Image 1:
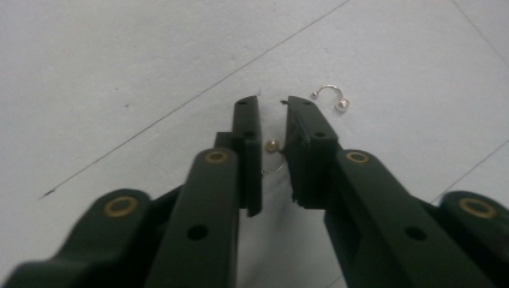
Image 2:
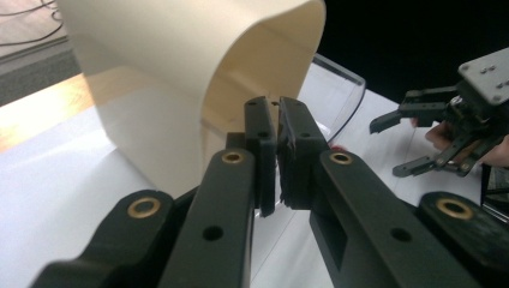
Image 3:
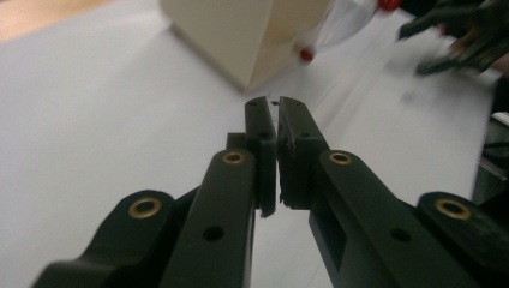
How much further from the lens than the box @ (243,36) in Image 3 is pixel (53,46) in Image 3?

0.045 m

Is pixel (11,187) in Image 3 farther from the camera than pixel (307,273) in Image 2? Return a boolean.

false

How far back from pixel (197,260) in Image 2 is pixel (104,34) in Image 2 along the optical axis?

0.120 m

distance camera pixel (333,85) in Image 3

0.349 m

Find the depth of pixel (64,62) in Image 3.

0.281 m

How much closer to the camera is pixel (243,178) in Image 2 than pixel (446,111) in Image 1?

0.043 m

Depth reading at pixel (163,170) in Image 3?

0.240 m

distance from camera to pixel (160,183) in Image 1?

0.104 m

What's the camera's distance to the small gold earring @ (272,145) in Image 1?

0.108 m

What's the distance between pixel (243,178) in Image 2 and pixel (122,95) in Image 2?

0.170 m

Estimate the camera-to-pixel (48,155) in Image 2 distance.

0.297 m

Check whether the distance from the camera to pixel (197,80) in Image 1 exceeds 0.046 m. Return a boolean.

true

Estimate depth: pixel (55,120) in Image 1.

0.105 m

